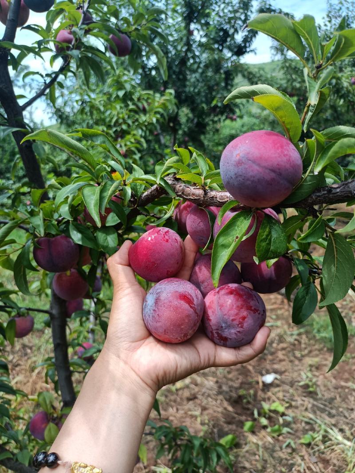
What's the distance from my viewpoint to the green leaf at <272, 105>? about 0.328 m
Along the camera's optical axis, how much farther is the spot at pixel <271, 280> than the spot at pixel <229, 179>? about 0.100 m
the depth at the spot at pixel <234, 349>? about 0.449 m
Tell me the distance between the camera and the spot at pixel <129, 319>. about 0.463 m
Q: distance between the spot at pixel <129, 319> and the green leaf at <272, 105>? about 0.246 m
